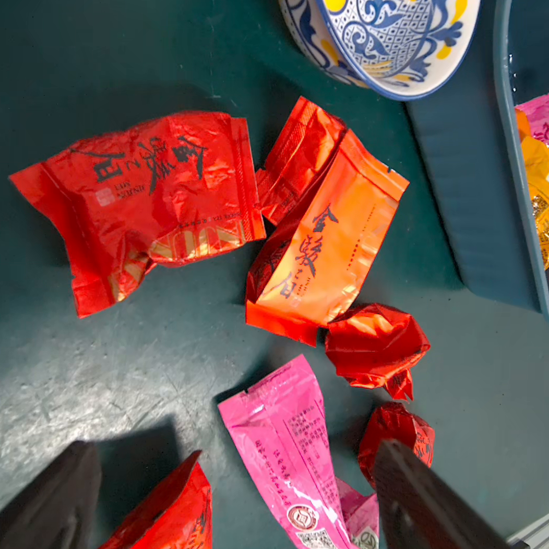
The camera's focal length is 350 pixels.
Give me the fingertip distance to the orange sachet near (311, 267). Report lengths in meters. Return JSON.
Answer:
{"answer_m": 0.099}
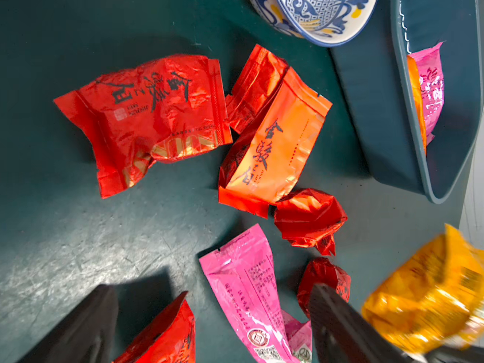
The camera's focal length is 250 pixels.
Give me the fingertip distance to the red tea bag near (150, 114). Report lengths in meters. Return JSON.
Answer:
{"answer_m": 0.088}
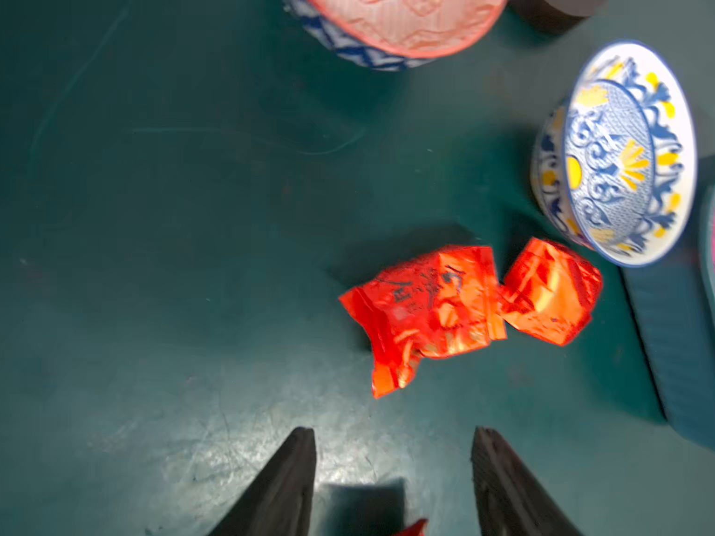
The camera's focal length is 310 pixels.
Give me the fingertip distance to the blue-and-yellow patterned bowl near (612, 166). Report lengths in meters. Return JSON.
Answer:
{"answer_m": 0.237}
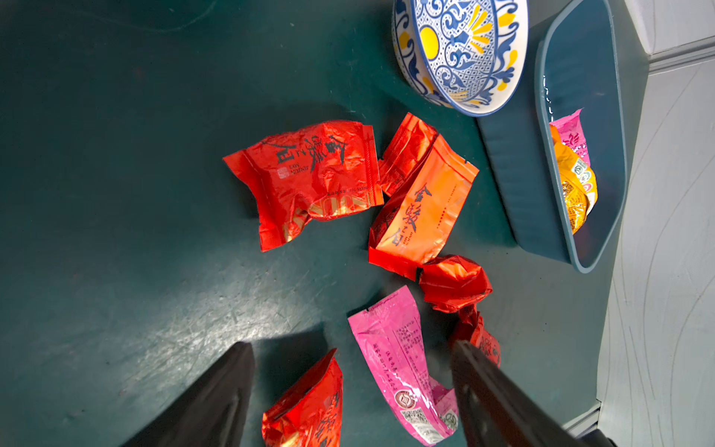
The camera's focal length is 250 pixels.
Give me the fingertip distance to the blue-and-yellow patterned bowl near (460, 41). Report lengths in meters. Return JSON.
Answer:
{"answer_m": 0.233}
